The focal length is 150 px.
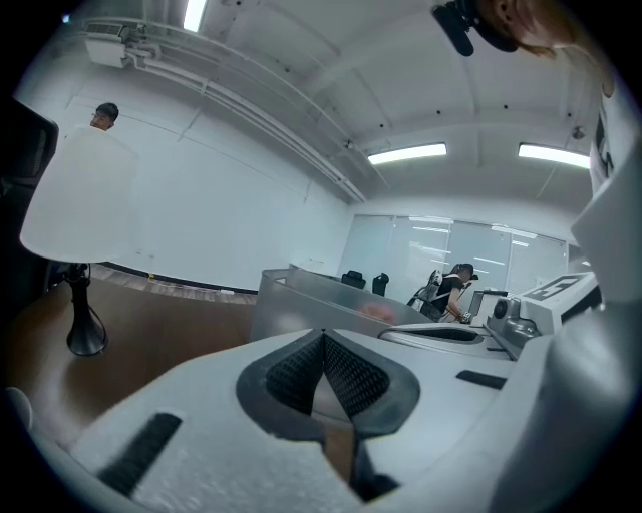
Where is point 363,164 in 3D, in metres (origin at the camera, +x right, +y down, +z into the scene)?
(0.995, -2.076, 3.060)

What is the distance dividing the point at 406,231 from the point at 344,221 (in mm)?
1568

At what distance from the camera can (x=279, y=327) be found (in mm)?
223

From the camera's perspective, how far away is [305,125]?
7.760 feet

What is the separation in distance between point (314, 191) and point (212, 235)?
2.147 meters

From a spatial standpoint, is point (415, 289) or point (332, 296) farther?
point (415, 289)

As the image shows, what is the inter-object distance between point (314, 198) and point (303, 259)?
1.311m

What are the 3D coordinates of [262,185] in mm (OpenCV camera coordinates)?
(-990, -1209, 2375)

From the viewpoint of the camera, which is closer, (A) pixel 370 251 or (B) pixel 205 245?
(B) pixel 205 245

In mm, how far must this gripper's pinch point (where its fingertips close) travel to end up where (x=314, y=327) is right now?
114

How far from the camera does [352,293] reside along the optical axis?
43.8 centimetres

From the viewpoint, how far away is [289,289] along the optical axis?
0.220m

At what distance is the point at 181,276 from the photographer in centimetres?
179.7

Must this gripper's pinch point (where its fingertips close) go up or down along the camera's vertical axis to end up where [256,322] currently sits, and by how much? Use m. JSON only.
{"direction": "down", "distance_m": 0.063}

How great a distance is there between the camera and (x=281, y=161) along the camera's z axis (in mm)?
2489

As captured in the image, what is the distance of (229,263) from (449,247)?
367.4 cm

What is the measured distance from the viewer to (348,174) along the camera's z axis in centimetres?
327.3

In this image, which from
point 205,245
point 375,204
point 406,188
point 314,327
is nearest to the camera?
point 314,327

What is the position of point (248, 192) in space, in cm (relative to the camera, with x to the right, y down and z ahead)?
(-117.7, -104.0, 224.7)

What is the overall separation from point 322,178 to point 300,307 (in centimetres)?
345.4

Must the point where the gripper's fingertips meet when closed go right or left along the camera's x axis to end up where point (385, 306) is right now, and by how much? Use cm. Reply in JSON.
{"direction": "right", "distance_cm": 18.5}

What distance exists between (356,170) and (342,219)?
1263 millimetres

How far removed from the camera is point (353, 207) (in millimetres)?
3730

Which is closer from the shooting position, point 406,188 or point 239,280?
point 239,280

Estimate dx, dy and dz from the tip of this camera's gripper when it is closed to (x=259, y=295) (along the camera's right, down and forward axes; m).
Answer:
(-0.111, 0.014, 0.134)

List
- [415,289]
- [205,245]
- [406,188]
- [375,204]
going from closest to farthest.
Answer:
1. [205,245]
2. [415,289]
3. [406,188]
4. [375,204]

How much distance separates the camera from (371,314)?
416 millimetres
